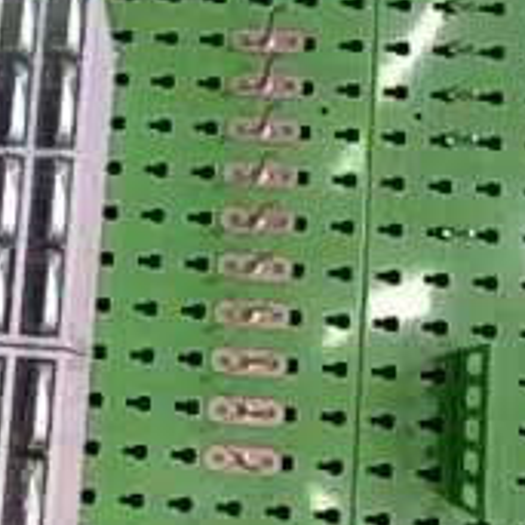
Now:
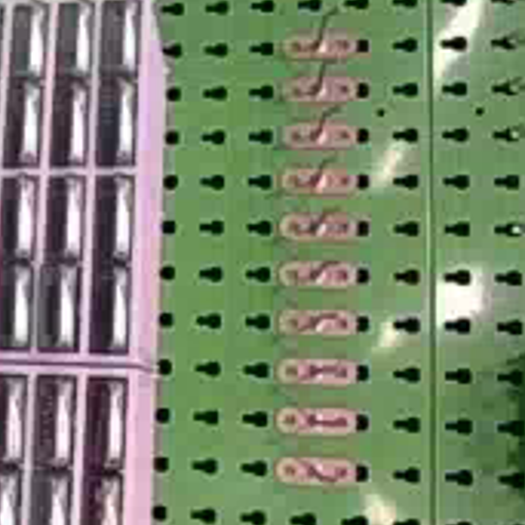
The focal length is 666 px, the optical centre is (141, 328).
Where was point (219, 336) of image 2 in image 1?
[155, 323]
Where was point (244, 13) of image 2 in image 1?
[195, 3]
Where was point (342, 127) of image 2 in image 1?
[285, 123]
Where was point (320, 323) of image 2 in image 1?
[254, 315]
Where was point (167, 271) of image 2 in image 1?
[106, 257]
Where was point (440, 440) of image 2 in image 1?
[364, 434]
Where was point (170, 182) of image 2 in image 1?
[114, 168]
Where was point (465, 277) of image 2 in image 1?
[395, 277]
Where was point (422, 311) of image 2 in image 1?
[353, 308]
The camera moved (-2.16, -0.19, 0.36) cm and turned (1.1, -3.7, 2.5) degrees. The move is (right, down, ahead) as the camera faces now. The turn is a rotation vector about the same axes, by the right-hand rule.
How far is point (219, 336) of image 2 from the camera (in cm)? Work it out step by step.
Match in image 1: (155, 323)
Lens distortion: small
Corrected for the turn = (155, 323) rotated by (-1.1, 3.7, -2.5) degrees = (198, 334)
Shift in x = 198 - 219 = -21 px
Pixels from centre = 198 - 141 = 57 px
Depth = (focal length · move right - pixels from centre · move ahead) / shift = (666 · (-2.16) - 57 · 0.36) / (-21) = (-1438.56 - 20.52) / (-21) = -1459.08 / (-21) = 69.5 cm
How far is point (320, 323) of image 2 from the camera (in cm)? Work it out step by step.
Match in image 1: (254, 315)
Lens distortion: small
Corrected for the turn = (254, 315) rotated by (-1.1, 3.7, -2.5) degrees = (298, 322)
Shift in x = 298 - 320 = -22 px
Pixels from centre = 298 - 141 = 157 px
Depth = (focal length · move right - pixels from centre · move ahead) / shift = (666 · (-2.16) - 157 · 0.36) / (-22) = (-1438.56 - 56.52) / (-22) = -1495.08 / (-22) = 68.0 cm
